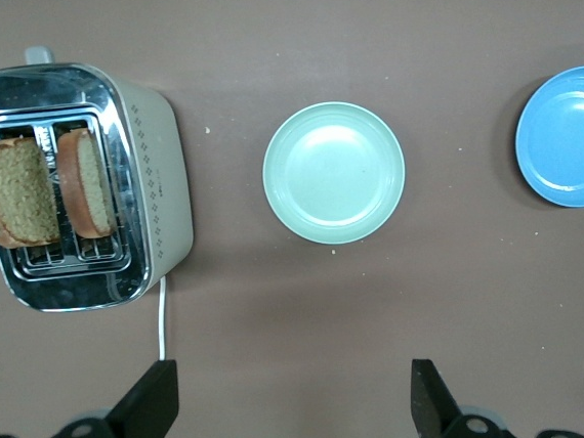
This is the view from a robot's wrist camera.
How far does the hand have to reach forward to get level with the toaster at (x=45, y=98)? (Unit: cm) 22.3 centimeters
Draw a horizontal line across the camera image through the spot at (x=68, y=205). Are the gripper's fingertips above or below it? below
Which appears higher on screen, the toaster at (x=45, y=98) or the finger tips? the toaster at (x=45, y=98)
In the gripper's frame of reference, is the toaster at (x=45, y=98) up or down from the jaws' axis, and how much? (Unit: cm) 15.7 centimeters up
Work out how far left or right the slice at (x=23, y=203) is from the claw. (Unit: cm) 27.7 centimeters left
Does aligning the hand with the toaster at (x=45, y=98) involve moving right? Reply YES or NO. NO
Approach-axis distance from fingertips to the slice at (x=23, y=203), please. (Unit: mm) 221 millimeters
